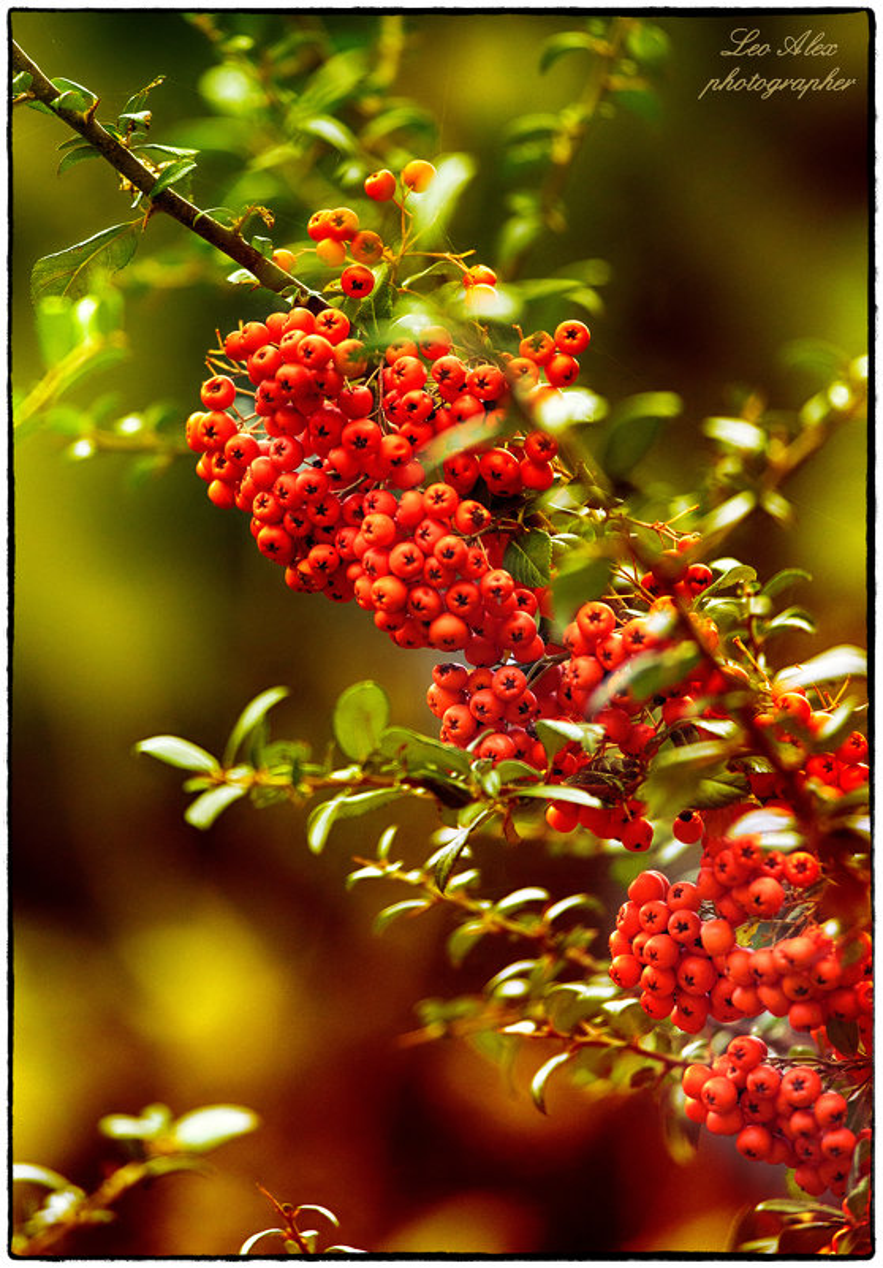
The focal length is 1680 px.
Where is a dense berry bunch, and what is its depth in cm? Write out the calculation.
Pixel: (730, 971)
Endpoints: (613, 933), (869, 983)
Apparent span = sqrt((869 - 613)^2 + (983 - 933)^2) = 261 px
True span: about 4.9 cm
Distance from the camera = focal length * true span / apparent span = 1680 * 4.9 / 261 = 31.5 cm
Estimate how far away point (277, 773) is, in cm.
33.1
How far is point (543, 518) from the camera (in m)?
0.311
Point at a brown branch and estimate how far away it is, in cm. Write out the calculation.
Pixel: (149, 179)
Endpoints: (10, 59), (323, 306)
Apparent span = sqrt((323 - 10)^2 + (306 - 59)^2) = 399 px
True span: about 7.4 cm
Distance from the camera = focal length * true span / apparent span = 1680 * 7.4 / 399 = 31.2 cm
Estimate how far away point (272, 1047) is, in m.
0.391
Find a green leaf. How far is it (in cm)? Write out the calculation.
Pixel: (84, 261)
Endpoints: (30, 292), (140, 228)
Apparent span = sqrt((140 - 30)^2 + (292 - 228)^2) = 127 px
True span: about 2.4 cm
Distance from the camera = focal length * true span / apparent span = 1680 * 2.4 / 127 = 31.7 cm
